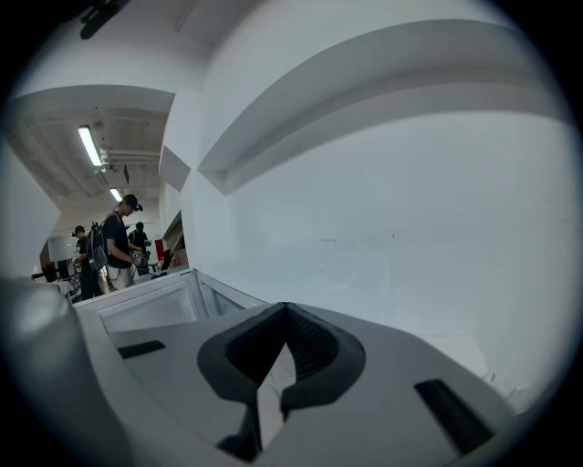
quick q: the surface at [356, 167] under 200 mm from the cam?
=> no
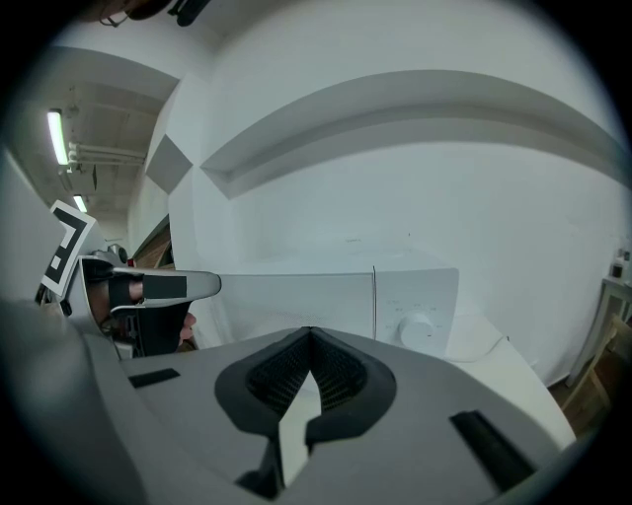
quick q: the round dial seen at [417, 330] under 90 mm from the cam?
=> no
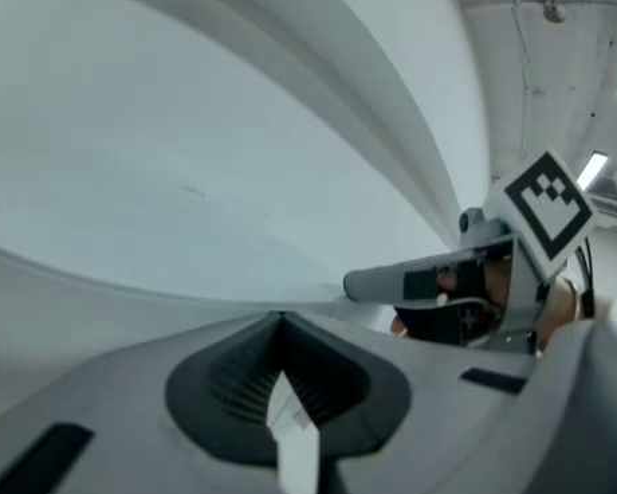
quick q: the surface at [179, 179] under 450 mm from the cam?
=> yes
